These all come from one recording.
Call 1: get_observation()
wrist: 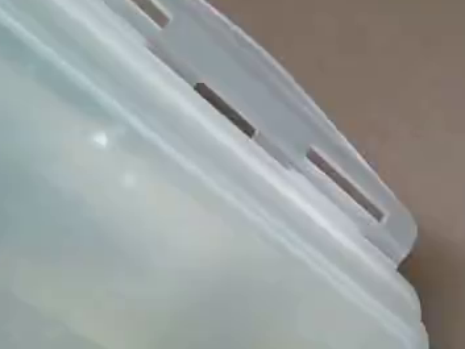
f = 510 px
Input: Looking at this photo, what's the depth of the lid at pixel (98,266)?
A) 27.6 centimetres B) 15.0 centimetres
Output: A) 27.6 centimetres
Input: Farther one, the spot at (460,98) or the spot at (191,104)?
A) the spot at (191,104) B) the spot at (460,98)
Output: B) the spot at (460,98)
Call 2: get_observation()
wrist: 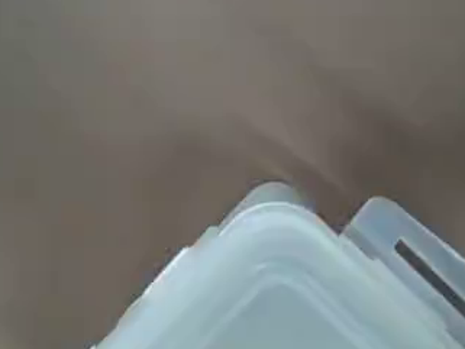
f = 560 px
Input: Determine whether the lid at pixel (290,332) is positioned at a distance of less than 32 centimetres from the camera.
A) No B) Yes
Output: B) Yes
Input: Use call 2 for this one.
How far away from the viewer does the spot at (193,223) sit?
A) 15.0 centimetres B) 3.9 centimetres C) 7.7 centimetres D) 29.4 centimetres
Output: D) 29.4 centimetres
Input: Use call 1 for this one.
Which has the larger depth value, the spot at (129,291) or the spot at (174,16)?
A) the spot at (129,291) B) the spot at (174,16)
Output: A) the spot at (129,291)
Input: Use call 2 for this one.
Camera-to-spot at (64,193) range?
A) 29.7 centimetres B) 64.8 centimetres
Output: A) 29.7 centimetres
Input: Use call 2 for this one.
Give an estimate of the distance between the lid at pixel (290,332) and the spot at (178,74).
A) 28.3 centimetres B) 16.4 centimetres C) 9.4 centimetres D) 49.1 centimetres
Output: B) 16.4 centimetres
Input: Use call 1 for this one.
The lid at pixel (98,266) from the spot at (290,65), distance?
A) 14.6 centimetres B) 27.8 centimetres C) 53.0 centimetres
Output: A) 14.6 centimetres
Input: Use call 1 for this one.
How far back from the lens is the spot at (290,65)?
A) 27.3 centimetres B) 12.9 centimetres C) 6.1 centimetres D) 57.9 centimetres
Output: A) 27.3 centimetres
